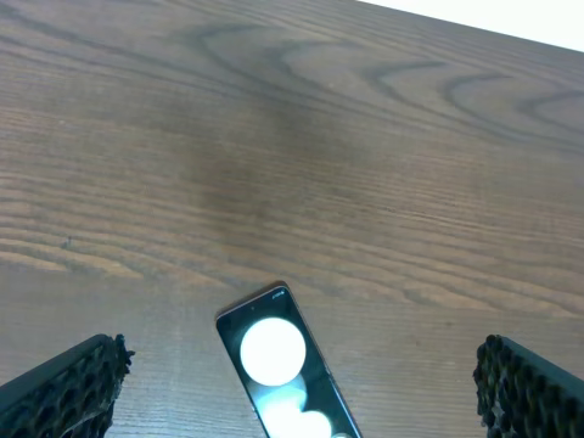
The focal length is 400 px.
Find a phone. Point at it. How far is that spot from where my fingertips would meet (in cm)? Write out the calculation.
Where the fingertips would meet: pixel (298, 359), depth ~ 9.5 cm
Phone: pixel (290, 385), depth ~ 33.5 cm
Forward = object depth - fingertip depth = 33.5 - 9.5 = 24.0 cm
Right of the fingertips ~ -0.9 cm
Down from the fingertips ~ 10.7 cm
Straight-line distance = sqrt(forward**2 + right**2 + down**2) = sqrt(24.0**2 + (-0.9)**2 + 10.7**2) = 26.3 cm
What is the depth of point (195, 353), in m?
0.33
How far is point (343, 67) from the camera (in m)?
0.44
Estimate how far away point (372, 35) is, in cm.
46.3
